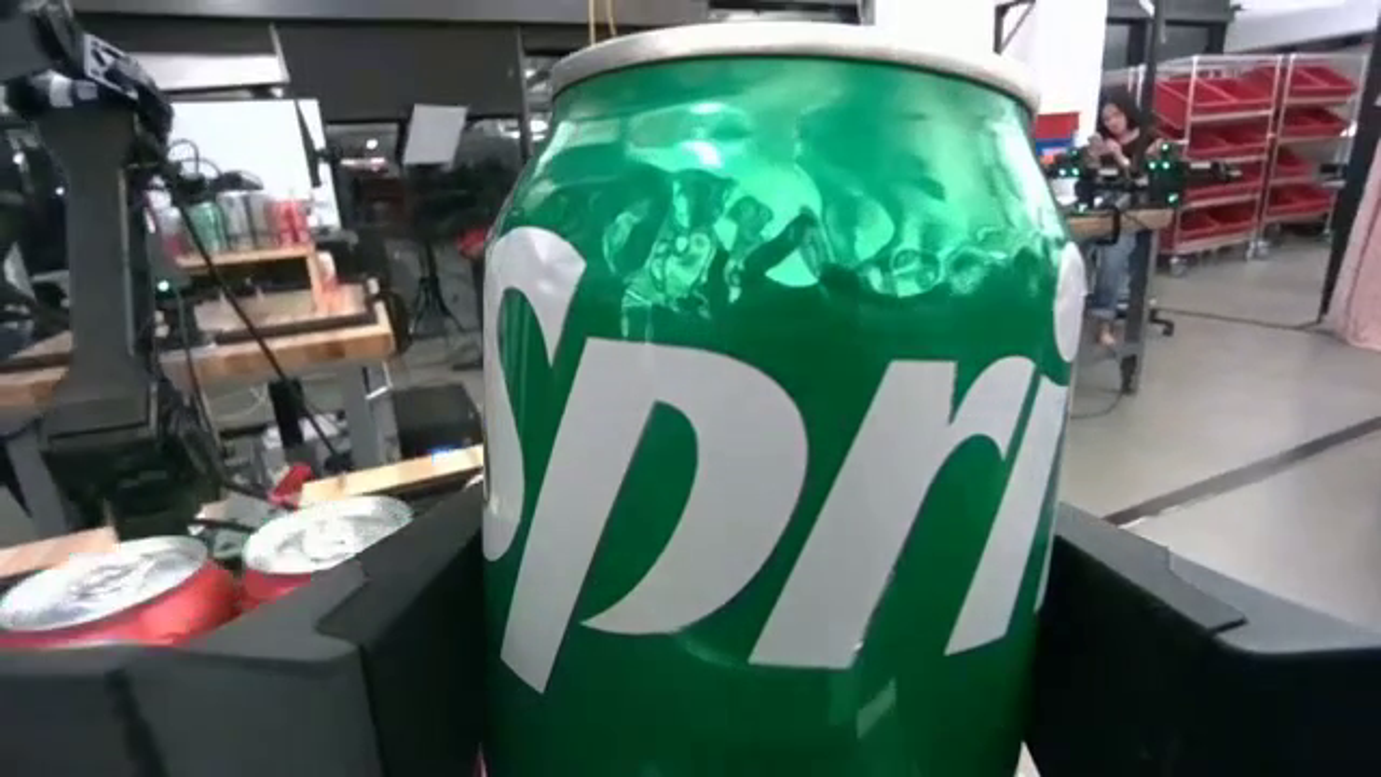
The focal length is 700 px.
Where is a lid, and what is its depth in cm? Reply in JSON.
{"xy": [741, 39], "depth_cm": 5.8}
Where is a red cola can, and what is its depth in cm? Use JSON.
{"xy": [145, 592], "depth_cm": 22.5}
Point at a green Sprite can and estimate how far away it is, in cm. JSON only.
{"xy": [784, 288], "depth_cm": 5.3}
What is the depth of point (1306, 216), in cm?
447.0
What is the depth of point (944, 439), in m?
0.056
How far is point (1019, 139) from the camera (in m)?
0.064
